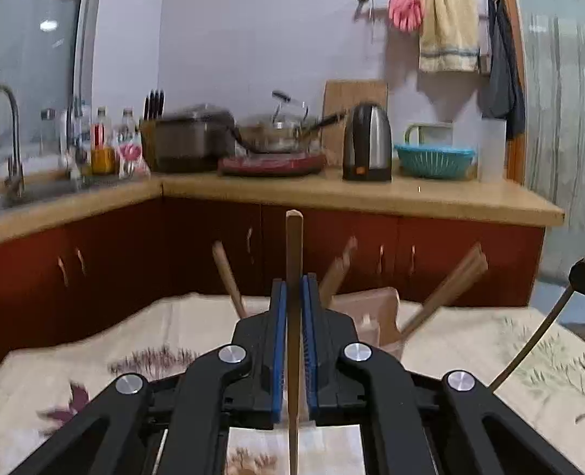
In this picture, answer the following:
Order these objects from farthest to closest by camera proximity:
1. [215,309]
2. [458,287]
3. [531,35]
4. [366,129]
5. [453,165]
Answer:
[531,35]
[453,165]
[366,129]
[215,309]
[458,287]

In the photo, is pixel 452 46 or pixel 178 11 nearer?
pixel 452 46

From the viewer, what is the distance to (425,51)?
1009 millimetres

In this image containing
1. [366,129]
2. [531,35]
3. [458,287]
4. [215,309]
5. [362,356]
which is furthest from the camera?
[531,35]

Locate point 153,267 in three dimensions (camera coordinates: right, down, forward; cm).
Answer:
(-44.6, 10.3, 100.6)

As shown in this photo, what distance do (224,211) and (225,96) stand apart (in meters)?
0.78

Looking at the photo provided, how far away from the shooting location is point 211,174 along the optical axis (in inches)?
41.94

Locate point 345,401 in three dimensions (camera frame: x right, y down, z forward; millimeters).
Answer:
(12, 38, 69)

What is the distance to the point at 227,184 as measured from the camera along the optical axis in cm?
91.2

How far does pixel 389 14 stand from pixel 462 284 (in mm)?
1074

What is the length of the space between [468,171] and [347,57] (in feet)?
2.15

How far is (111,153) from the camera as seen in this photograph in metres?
1.12

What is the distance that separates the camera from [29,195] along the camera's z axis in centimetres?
76.0

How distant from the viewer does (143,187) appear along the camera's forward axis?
36.10 inches

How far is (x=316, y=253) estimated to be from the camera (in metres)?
0.85

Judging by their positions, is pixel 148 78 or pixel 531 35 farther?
pixel 148 78

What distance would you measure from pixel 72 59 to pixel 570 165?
97.57 inches

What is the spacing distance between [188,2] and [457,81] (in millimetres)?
1374

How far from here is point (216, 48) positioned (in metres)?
1.38

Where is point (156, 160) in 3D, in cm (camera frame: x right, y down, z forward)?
(-50.4, -27.4, 113.1)

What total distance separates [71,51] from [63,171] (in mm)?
666

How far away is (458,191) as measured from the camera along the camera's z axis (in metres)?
0.81

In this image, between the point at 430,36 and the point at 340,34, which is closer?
the point at 430,36
